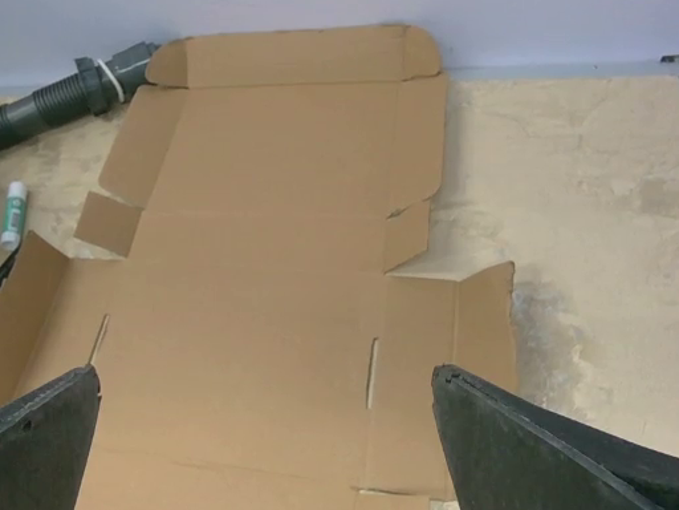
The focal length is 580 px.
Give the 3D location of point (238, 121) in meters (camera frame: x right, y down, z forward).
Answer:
(-0.116, -0.151, 0.644)

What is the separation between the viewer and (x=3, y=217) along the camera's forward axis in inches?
24.23

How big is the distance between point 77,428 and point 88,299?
463 mm

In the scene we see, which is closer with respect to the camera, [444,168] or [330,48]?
[444,168]

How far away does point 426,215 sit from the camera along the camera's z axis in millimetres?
526

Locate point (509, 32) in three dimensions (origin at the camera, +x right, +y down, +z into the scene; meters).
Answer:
(0.176, -0.232, 0.624)

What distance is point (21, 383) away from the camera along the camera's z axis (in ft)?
1.642

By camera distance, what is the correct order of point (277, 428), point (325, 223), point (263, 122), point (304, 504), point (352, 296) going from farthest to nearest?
point (263, 122) → point (325, 223) → point (352, 296) → point (277, 428) → point (304, 504)

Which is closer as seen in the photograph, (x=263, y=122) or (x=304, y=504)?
(x=304, y=504)

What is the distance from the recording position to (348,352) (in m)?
0.487

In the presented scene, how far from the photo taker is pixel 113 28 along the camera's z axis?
0.665 meters

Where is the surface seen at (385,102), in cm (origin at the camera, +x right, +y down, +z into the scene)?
(4.7, -16.4, 63.1)

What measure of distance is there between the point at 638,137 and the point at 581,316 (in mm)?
199

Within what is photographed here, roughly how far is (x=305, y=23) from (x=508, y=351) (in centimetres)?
41.9

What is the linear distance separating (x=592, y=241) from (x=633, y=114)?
0.153m

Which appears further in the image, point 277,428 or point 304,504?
point 277,428

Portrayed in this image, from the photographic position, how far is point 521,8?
23.57 inches

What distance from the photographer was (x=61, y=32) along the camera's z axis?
2.222 feet

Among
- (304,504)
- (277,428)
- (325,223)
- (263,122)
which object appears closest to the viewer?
(304,504)

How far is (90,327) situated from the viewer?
527mm

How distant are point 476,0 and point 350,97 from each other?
0.157m

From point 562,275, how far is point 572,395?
102 mm

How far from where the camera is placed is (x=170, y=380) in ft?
1.612
